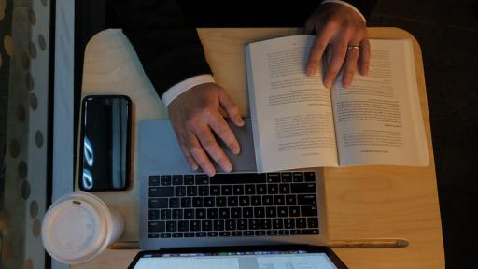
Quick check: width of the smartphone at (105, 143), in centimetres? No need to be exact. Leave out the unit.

8

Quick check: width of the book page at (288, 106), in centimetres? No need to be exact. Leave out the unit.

13

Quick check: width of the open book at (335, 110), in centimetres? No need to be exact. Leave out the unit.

28

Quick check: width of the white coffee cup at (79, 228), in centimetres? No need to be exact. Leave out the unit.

10

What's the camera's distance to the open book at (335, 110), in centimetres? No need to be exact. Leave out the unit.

95

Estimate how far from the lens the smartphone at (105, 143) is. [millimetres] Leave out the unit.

951

